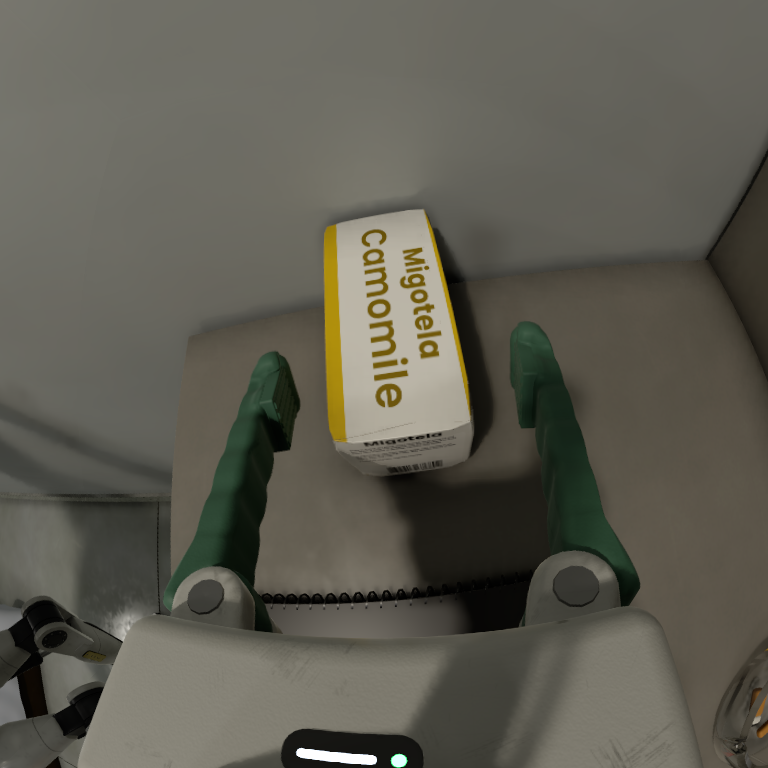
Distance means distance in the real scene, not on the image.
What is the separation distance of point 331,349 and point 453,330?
59 mm

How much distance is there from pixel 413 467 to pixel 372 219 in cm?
14.8

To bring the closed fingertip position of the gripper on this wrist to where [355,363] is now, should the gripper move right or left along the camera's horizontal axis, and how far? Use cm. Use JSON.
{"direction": "left", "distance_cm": 2.0}

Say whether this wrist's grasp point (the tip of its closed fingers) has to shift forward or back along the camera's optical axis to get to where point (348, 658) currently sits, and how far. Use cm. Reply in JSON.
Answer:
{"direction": "back", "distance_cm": 12.8}

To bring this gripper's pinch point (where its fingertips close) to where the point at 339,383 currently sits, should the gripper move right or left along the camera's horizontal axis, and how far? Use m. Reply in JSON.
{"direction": "left", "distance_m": 0.028}

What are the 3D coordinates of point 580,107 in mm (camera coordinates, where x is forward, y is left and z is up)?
(160, -110, 154)

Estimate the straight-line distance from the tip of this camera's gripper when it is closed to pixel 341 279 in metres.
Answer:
0.063

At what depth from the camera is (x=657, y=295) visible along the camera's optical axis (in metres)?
0.253

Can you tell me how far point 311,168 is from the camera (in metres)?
0.195

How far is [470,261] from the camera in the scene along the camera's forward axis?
0.281 m

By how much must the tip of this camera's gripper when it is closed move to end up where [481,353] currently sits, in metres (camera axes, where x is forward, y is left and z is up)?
(0.081, -0.058, 0.014)

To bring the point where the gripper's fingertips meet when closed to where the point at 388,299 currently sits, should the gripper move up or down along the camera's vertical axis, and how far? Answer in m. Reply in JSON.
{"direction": "up", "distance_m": 0.035}

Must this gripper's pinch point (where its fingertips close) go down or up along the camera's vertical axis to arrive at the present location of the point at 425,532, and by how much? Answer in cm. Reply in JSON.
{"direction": "down", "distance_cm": 9.4}

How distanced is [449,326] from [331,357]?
0.058 metres

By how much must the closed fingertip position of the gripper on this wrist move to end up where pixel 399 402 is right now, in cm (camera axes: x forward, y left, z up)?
(-0.8, 0.1, -1.5)

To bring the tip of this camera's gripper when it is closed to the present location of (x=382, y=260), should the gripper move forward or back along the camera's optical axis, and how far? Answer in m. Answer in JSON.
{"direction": "forward", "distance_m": 0.027}

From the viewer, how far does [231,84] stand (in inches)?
5.49

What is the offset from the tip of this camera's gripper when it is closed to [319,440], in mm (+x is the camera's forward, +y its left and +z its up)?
(74, 49, -44)

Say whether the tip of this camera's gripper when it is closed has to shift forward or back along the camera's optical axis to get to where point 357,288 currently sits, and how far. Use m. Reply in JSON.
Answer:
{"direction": "forward", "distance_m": 0.022}

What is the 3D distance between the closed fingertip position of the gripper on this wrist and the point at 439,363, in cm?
1.8
